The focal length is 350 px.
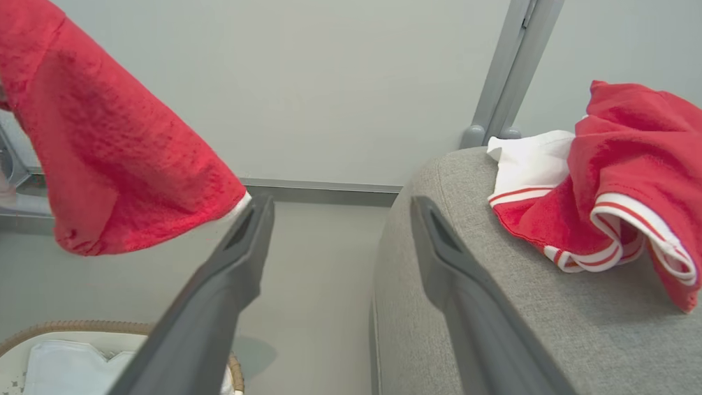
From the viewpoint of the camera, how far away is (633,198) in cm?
18.8

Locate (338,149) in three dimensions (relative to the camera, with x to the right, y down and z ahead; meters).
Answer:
(-0.025, -0.097, 0.690)

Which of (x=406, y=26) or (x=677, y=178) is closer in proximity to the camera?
(x=677, y=178)

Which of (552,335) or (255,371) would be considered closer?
(552,335)

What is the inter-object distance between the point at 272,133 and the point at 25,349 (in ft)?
1.570

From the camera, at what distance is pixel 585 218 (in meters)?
0.253

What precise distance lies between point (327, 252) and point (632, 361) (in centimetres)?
53.1

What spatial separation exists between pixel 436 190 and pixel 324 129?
350mm

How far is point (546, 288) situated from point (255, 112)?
54.7 cm

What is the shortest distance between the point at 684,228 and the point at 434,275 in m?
0.171

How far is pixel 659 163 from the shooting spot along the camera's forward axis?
0.200 metres

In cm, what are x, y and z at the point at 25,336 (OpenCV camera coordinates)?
(-37.3, 16.2, 36.4)

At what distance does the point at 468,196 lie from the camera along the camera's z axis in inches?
13.10

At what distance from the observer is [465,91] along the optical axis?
0.619m

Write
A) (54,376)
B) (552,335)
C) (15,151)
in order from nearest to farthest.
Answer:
(552,335)
(54,376)
(15,151)

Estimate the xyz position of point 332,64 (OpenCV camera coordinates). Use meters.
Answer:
(-0.032, -0.231, 0.579)

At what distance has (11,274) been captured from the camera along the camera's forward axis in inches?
22.97

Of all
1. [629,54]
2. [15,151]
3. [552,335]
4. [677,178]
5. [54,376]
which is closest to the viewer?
[677,178]

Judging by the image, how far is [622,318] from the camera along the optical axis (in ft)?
0.726

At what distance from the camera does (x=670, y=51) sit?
22.74 inches

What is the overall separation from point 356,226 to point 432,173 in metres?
0.384

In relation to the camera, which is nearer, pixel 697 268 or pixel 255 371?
pixel 697 268

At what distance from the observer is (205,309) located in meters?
0.070
